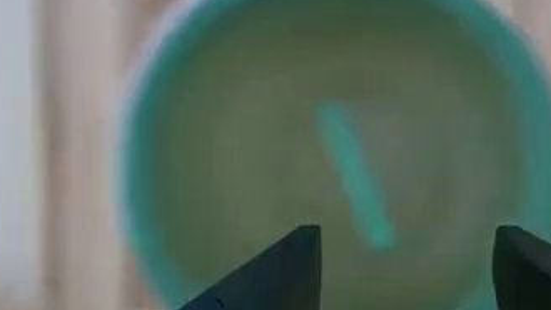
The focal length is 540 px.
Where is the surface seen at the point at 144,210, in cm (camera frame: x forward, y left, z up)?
(24.1, 5.5, -2.4)

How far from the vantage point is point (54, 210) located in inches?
13.21

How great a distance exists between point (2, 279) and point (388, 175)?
23.7 centimetres

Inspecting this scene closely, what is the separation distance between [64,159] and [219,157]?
0.369 feet

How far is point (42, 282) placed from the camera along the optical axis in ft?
1.117

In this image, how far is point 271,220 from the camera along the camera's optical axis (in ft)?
0.934

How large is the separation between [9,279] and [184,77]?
0.188 metres

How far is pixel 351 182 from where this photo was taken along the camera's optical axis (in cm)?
27.8

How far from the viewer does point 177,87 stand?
243 millimetres

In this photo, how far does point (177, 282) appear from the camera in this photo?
0.243 m

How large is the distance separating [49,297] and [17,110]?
0.365ft

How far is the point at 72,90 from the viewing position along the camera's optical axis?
1.077ft

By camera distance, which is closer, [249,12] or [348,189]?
[249,12]

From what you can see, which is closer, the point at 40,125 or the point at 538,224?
the point at 538,224

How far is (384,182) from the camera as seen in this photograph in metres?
0.275

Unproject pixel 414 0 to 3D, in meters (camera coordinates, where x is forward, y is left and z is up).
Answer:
(0.223, -0.059, 0.065)

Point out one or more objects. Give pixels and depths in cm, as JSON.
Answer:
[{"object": "green bowl", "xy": [348, 174], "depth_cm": 27.8}]

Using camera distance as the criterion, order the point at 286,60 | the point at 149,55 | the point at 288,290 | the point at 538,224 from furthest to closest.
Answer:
the point at 149,55 → the point at 286,60 → the point at 538,224 → the point at 288,290
